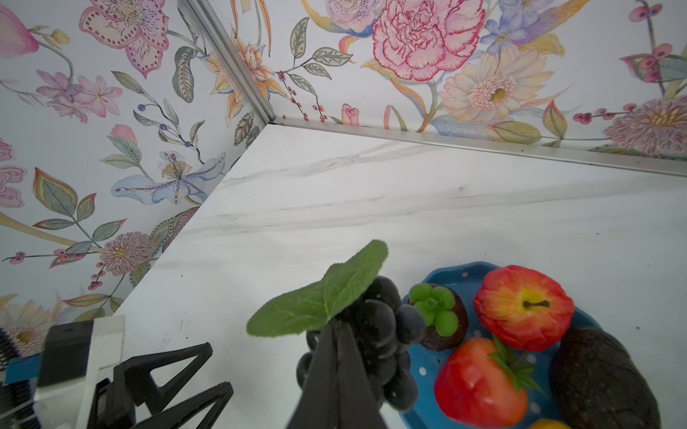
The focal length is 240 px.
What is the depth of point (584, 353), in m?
0.19
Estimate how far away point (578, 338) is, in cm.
20.1
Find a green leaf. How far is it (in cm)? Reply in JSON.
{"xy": [325, 55], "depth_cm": 44.6}
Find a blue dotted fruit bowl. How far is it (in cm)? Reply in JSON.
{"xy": [461, 277], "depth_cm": 28.5}
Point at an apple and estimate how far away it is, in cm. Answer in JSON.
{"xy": [523, 304], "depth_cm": 20.5}
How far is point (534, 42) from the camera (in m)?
0.29
